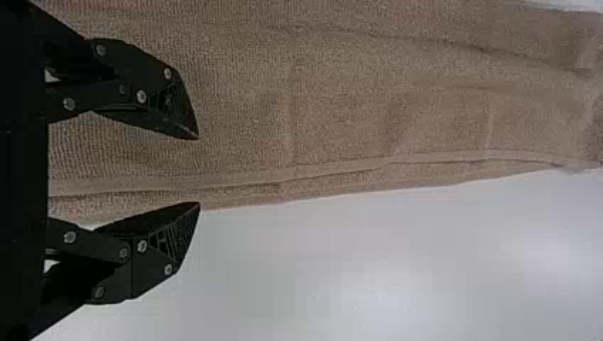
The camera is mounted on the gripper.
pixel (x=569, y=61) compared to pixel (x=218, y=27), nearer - pixel (x=218, y=27)
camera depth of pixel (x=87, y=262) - 12 centimeters
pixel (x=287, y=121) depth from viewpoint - 23 centimeters
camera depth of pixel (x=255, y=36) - 21 centimeters
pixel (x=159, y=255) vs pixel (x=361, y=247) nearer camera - pixel (x=159, y=255)
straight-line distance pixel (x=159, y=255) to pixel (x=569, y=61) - 41 centimeters
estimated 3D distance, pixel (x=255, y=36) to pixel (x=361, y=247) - 20 centimeters
